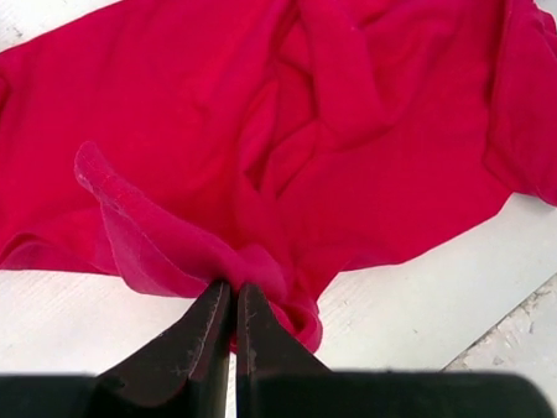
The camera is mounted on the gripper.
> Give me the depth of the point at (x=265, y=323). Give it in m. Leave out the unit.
0.104
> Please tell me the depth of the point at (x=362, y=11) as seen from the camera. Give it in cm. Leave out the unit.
39.5
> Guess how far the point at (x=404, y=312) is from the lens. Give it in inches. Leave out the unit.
15.9
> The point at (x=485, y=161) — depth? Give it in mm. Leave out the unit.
403
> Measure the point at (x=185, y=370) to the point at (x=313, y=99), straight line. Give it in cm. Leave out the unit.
32.0
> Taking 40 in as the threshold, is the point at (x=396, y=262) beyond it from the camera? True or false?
False.
